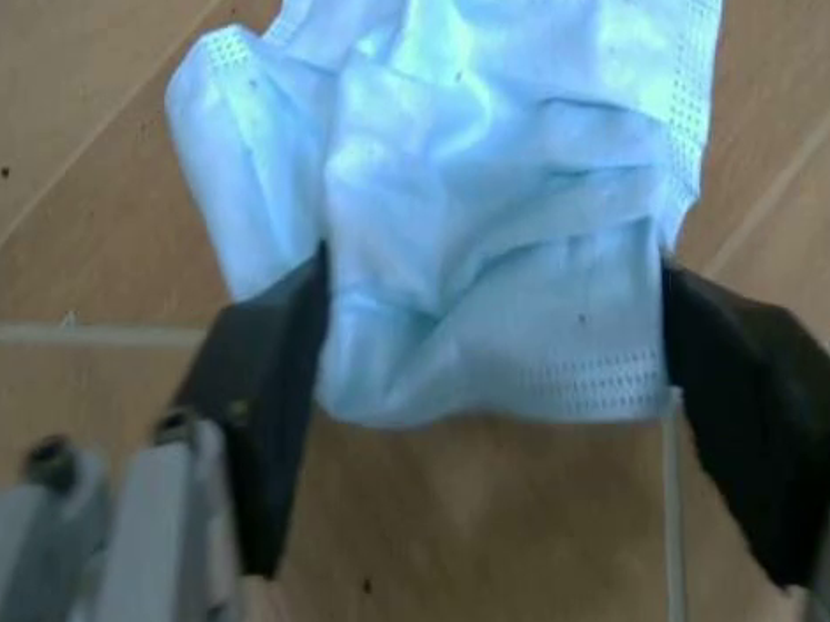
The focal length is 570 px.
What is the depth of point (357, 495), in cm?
15.0
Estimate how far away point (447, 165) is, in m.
0.140
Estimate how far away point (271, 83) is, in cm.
15.2
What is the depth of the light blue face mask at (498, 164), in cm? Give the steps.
True span ≈ 13.4 cm
Edges: (172, 127), (698, 187)
Apparent span = sqrt((698 - 172)^2 + (187 - 127)^2) = 529 px
Depth = focal length * true span / apparent span = 570 * 13.4 / 529 = 14.4 cm
